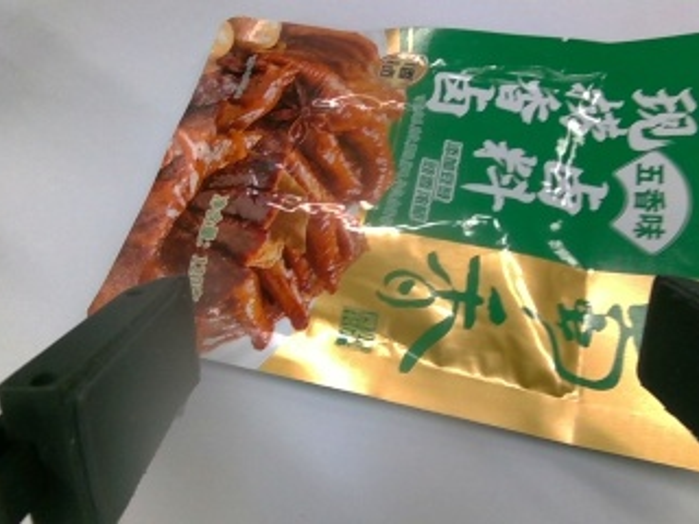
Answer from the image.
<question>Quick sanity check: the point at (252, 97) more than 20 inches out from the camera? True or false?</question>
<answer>false</answer>
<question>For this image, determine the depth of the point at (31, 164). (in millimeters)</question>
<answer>229 millimeters</answer>
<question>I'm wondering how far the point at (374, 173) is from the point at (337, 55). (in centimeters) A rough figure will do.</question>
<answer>7 centimeters</answer>
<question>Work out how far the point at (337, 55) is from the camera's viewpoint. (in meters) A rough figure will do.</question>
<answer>0.21 meters</answer>
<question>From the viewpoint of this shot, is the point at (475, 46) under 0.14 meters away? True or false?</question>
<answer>false</answer>
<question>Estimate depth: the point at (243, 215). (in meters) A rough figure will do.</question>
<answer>0.19 meters</answer>
